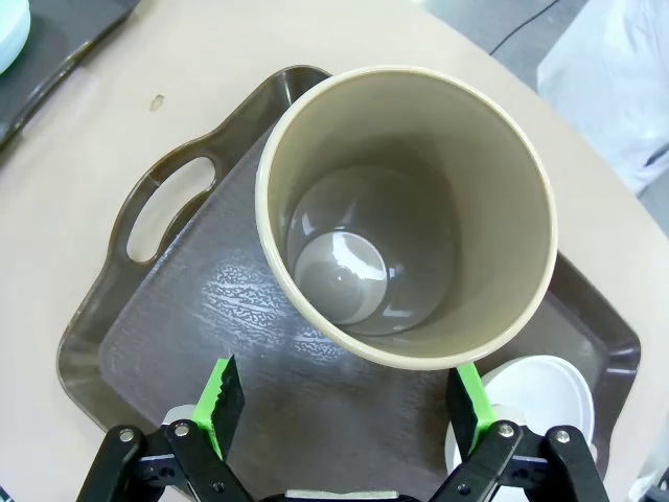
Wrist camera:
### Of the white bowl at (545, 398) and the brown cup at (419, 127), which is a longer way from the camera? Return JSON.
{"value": "white bowl"}

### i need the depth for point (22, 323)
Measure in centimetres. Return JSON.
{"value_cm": 22.1}

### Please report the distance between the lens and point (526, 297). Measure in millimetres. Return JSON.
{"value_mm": 100}

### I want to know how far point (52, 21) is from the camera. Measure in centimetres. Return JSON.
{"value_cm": 26.0}

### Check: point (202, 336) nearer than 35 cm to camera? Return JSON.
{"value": true}

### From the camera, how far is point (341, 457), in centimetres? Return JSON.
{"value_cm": 23.4}

